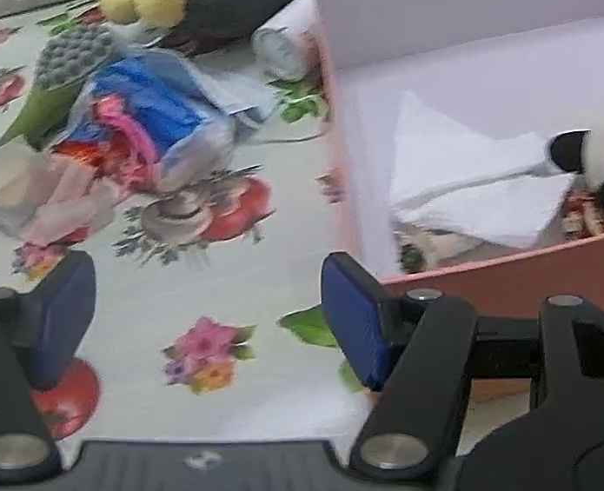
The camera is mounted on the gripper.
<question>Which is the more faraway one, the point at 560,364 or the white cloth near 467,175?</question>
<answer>The white cloth near 467,175, I'd say.</answer>
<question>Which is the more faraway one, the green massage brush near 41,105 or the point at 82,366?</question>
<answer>The green massage brush near 41,105, I'd say.</answer>
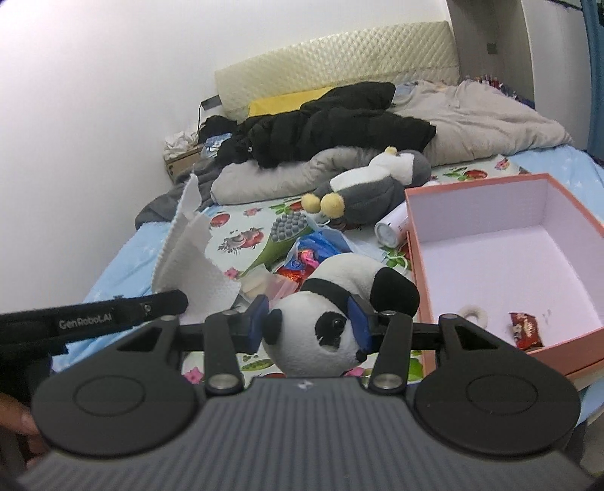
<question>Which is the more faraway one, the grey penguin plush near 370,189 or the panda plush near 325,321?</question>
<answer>The grey penguin plush, I'd say.</answer>
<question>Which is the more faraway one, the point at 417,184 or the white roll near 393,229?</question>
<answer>The point at 417,184, I'd say.</answer>
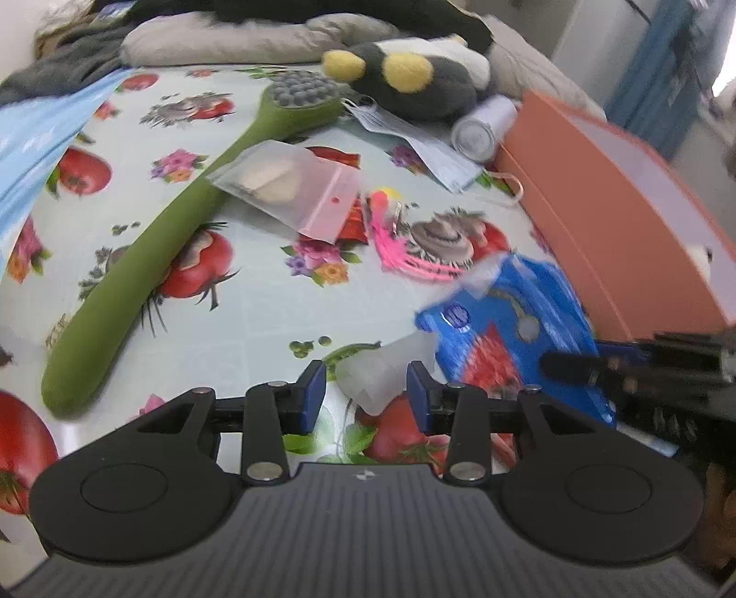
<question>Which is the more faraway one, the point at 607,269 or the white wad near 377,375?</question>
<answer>The point at 607,269, I'd say.</answer>
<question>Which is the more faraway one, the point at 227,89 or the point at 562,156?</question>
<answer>The point at 227,89, I'd say.</answer>
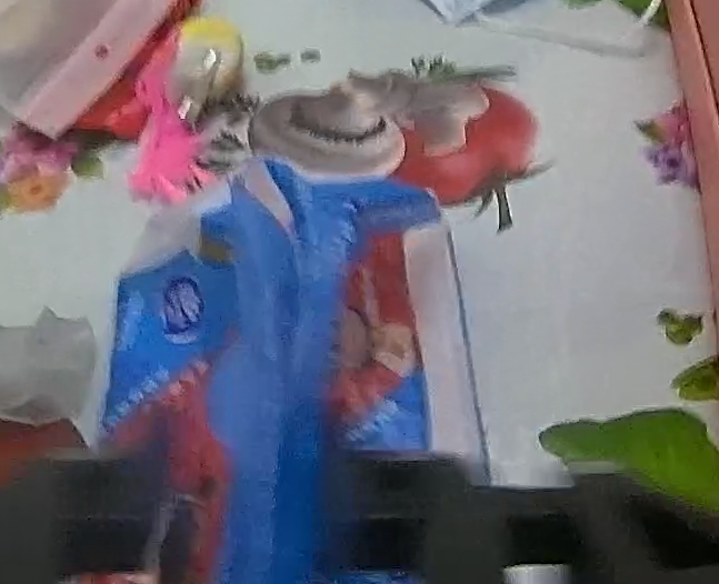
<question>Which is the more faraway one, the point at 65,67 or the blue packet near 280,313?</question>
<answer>The point at 65,67, I'd say.</answer>
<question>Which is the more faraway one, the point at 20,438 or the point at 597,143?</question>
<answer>The point at 597,143, I'd say.</answer>
